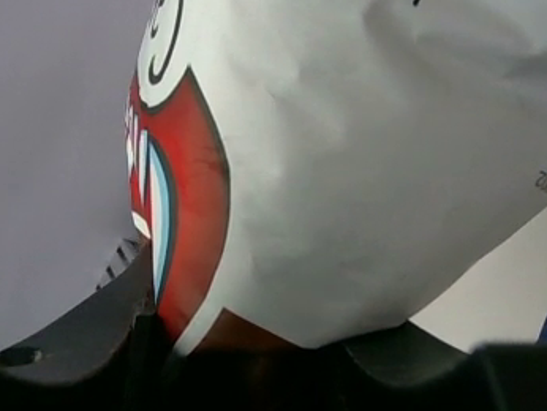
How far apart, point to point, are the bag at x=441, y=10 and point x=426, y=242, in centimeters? about 3.0 cm
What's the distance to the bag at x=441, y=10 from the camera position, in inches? about 3.0 in
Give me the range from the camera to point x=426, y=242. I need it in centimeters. about 8.5 cm
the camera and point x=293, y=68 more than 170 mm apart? no
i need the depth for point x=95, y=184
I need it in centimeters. about 76.7 cm
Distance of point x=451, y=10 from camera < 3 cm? no
